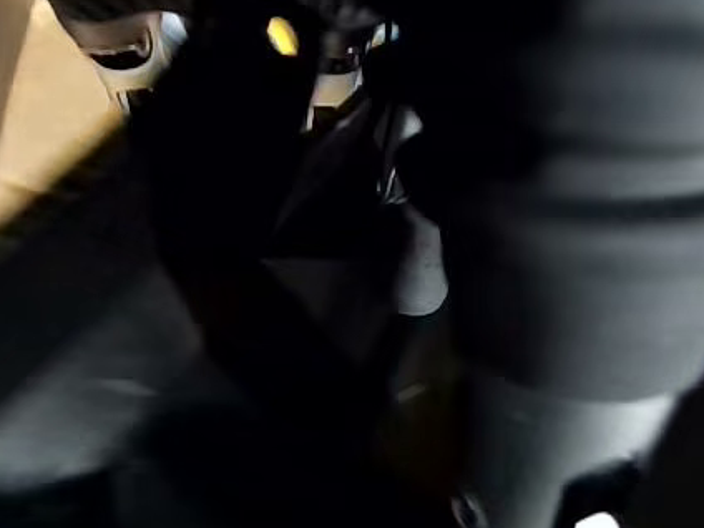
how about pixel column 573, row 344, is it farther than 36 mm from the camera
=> yes
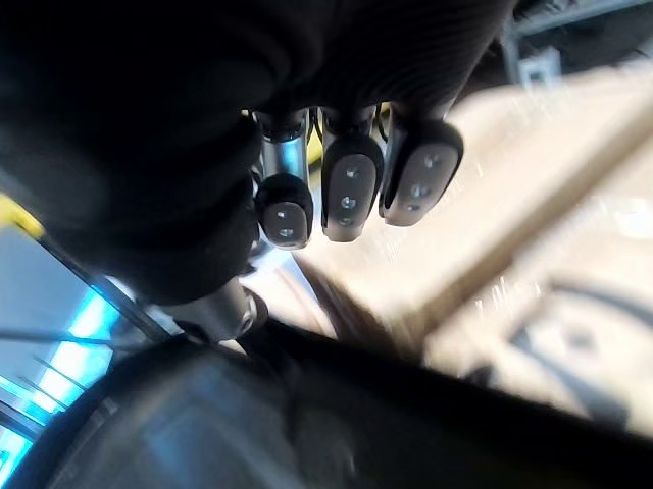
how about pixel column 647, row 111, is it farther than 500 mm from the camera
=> no
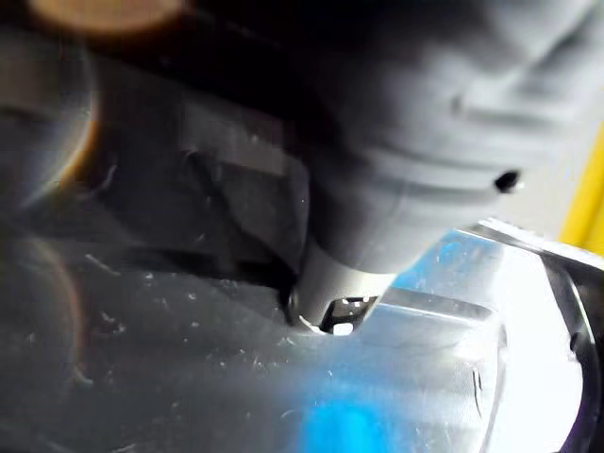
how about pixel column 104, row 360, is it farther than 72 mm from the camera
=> yes
